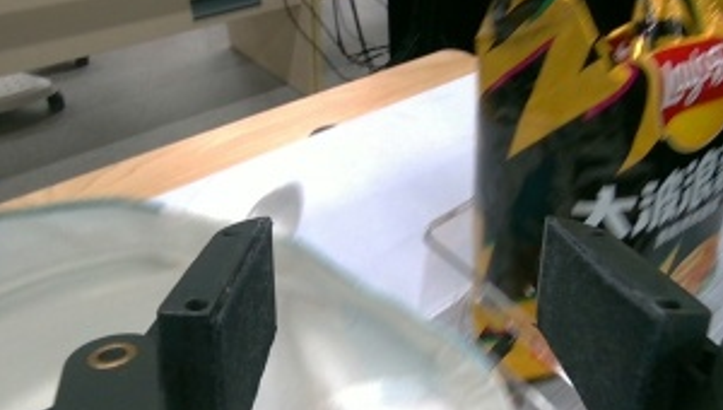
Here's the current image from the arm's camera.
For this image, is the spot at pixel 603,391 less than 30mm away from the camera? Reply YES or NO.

NO.

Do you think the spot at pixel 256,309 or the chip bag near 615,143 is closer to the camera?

The spot at pixel 256,309, I think.

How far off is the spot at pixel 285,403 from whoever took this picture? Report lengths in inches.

The depth is 9.2in.

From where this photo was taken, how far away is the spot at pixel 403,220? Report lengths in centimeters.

Maybe 37.5cm.

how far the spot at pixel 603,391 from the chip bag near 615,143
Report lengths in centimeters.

Around 12.8cm, point to point.

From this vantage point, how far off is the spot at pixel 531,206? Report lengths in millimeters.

Depth: 206mm.

